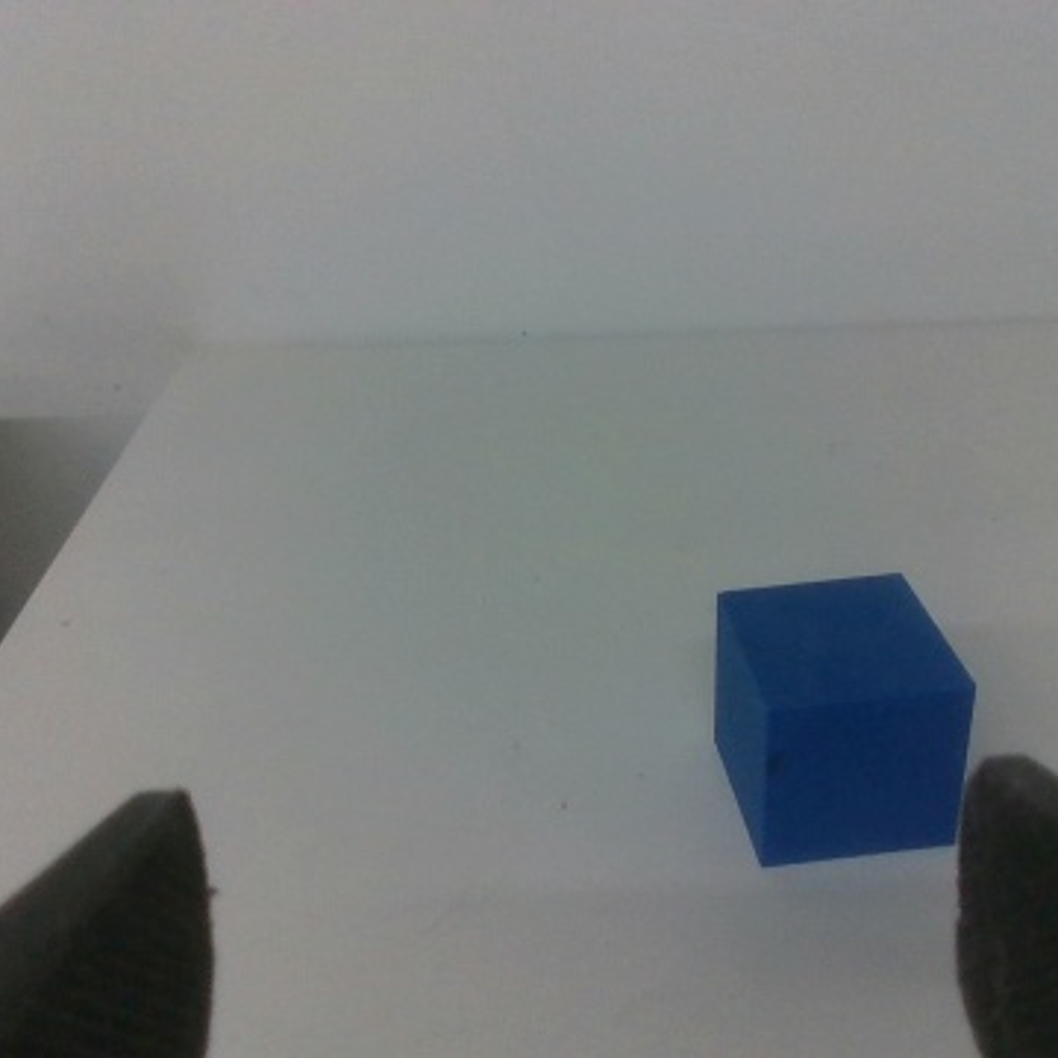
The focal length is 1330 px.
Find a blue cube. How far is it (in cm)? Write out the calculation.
Pixel: (847, 686)
Edge pixels: (831, 583), (859, 852)
Apparent span = √((859 - 831)² + (852 - 583)²) = 270 px
Real span ≈ 6.8 cm
Distance = focal length × real span / apparent span = 1330 × 6.8 / 270 = 33.5 cm
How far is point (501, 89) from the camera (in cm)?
58.6
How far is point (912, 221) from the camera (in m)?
0.61
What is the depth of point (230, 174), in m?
0.61
